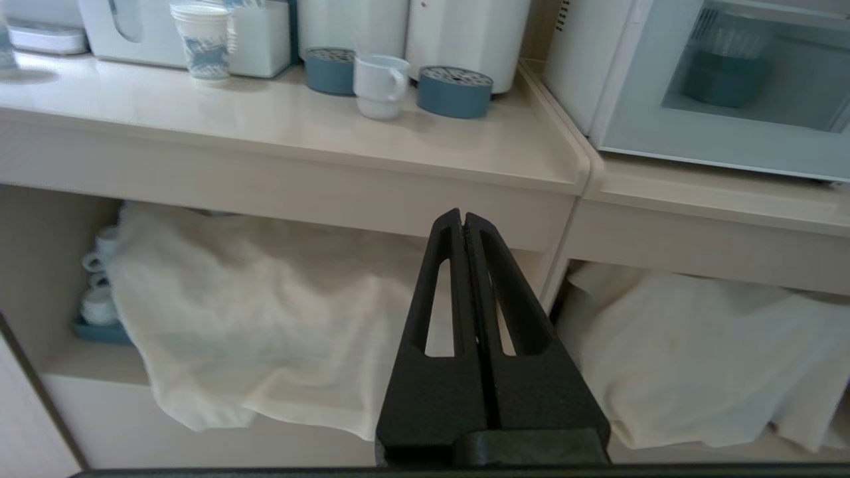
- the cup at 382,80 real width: 7cm
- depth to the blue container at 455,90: 65cm
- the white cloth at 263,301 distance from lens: 76cm
